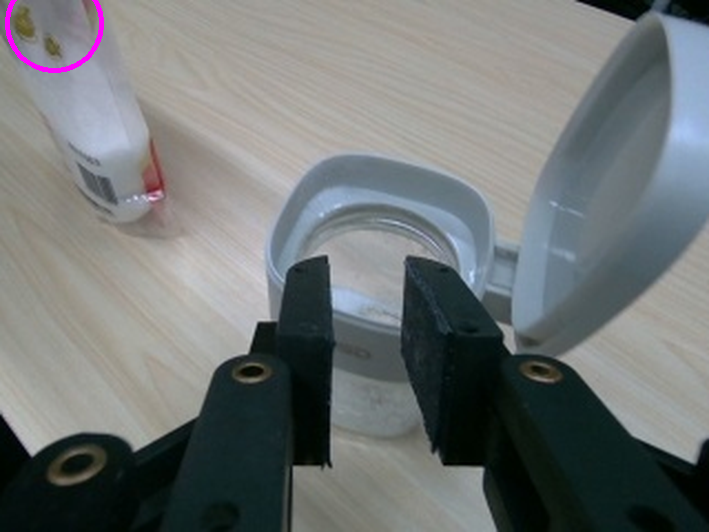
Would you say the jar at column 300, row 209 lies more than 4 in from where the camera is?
yes
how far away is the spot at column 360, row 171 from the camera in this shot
Approximately 7.5 in.
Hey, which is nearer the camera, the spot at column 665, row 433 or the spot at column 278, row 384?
The spot at column 278, row 384.
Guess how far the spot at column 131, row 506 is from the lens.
Its depth is about 2.2 in.
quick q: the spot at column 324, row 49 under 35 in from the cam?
yes
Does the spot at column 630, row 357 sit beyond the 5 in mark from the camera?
yes
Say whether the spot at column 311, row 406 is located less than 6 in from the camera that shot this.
yes
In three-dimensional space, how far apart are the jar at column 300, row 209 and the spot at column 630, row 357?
I get 7.8 in.
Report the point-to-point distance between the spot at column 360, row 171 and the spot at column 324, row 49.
It's about 11.1 in.
